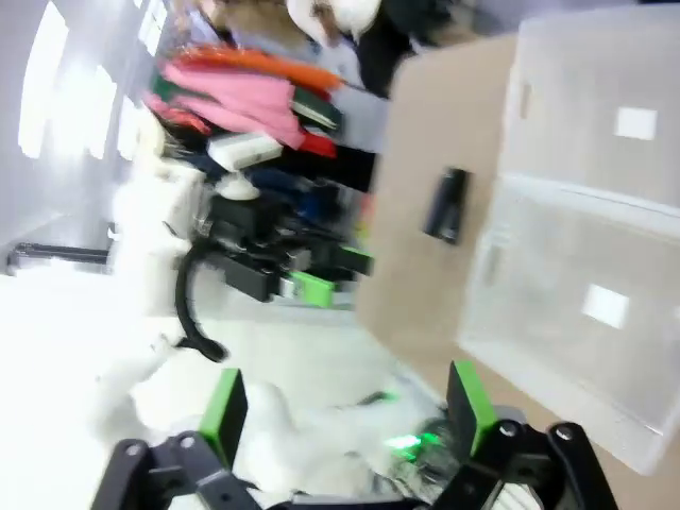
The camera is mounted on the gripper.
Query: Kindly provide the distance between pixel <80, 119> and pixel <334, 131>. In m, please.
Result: ~2.77 m
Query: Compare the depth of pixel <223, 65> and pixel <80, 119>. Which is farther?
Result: Pixel <80, 119>
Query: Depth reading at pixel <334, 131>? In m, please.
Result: ~1.76 m
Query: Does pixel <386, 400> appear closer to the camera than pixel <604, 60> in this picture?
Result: No
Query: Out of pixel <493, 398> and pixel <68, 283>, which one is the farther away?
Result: Pixel <68, 283>
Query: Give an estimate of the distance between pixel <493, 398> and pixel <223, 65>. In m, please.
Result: ~1.60 m
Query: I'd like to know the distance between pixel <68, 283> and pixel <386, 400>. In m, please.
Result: ~1.56 m
